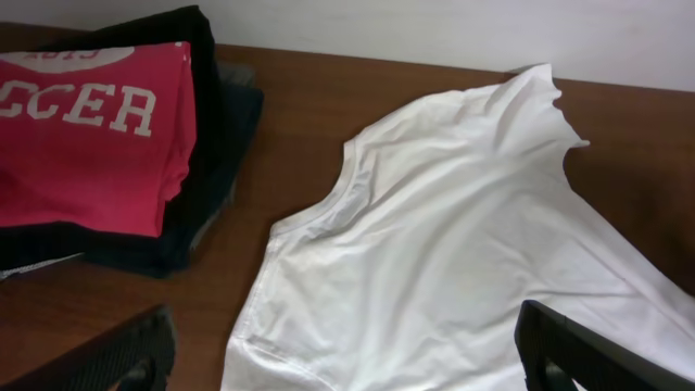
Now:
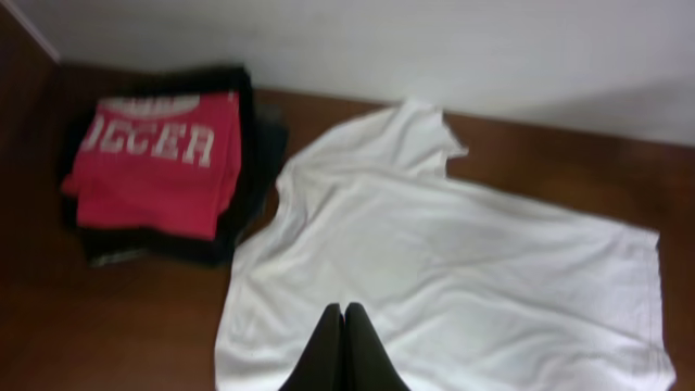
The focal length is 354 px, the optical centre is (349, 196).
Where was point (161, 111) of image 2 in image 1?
[79, 66]
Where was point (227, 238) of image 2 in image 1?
[180, 239]
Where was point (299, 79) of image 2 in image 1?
[275, 34]
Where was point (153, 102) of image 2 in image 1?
[68, 56]
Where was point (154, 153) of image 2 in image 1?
[68, 119]
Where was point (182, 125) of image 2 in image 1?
[110, 84]
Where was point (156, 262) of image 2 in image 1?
[86, 271]
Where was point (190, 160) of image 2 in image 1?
[121, 128]
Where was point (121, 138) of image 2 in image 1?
[19, 100]
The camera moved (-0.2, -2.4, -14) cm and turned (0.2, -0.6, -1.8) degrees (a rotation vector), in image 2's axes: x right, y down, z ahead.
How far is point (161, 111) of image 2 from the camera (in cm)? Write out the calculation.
Match in image 1: (79, 66)
Lens distortion: small
With the camera's turn undone = (79, 66) rotated by (-0.2, 0.6, 1.8) degrees = (89, 60)
Disparity in x = 89 - 161 = -72 px
Pixels from centre = 89 - 349 = -260 px
Depth = (focal length * move right - pixels from centre * move ahead) / disparity = (354 * (-0.2) - (-260) * (-14)) / (-72) = (-70.8 - 3640) / (-72) = -3710.8 / (-72) = 51.5 cm
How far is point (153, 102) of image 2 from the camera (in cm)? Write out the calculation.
Match in image 1: (68, 56)
Lens distortion: small
With the camera's turn undone = (68, 56) rotated by (-0.2, 0.6, 1.8) degrees = (79, 50)
Disparity in x = 79 - 153 = -74 px
Pixels from centre = 79 - 349 = -270 px
Depth = (focal length * move right - pixels from centre * move ahead) / disparity = (354 * (-0.2) - (-270) * (-14)) / (-74) = (-70.8 - 3780) / (-74) = -3850.8 / (-74) = 52.0 cm
